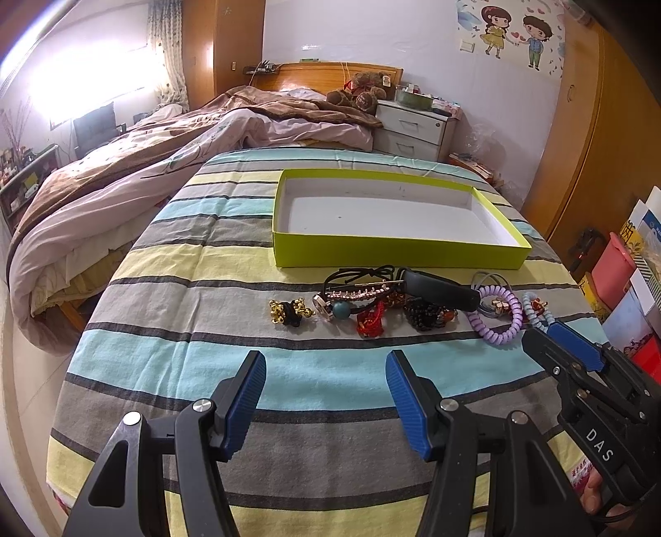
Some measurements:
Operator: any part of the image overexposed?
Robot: Yes, the window at the upper left is blown out.
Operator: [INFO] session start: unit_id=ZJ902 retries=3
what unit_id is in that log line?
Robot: The unit_id is ZJ902.
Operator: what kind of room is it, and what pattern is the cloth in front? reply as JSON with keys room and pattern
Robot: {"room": "bedroom", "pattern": "striped"}
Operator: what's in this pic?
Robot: A bedroom seen past black and blue gripper fingers, with hair ties and other small accessories lying next to a shallow open box on a striped cloth.
Operator: What depth would a depth sensor at the camera report for the shallow lime-green box seen at (396,252) in metres? Return JSON.
Robot: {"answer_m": 0.206}
Operator: Find the depth of the point seen at (355,293). [metres] Return JSON.
Robot: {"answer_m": 0.174}
Operator: Determine whether the surface at (258,98) or the surface at (525,173) is closer to the camera. Return JSON.
Robot: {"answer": "surface at (525,173)"}
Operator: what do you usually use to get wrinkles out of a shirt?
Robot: an iron or a steamer
